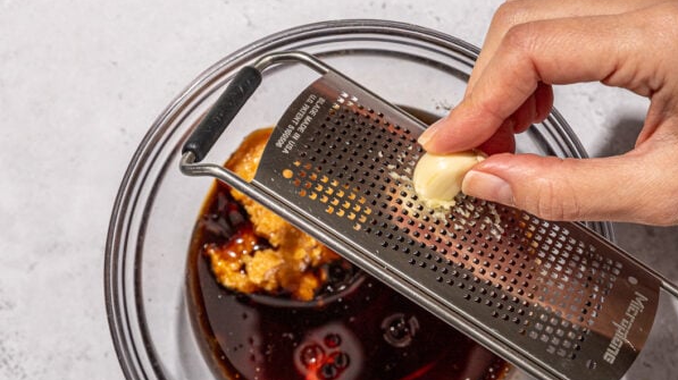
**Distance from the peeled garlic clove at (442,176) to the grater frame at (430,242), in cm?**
about 2cm

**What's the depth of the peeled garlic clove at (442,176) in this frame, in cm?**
about 47cm

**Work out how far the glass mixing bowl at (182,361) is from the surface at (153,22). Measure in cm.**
about 13cm

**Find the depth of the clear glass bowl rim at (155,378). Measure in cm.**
about 51cm

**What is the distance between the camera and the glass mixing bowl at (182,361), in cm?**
about 52cm

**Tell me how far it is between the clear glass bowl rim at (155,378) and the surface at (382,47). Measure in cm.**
about 15cm

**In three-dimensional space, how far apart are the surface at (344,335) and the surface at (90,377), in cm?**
about 9cm

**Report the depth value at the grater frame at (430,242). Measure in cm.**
about 48cm

